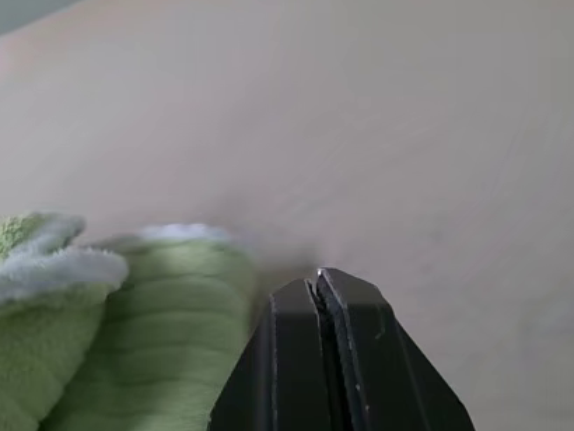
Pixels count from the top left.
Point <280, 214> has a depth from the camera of 25 centimetres.
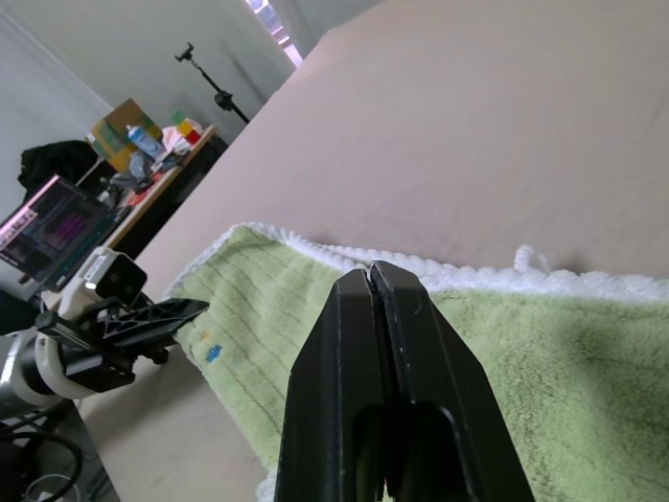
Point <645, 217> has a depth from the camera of 16 centimetres.
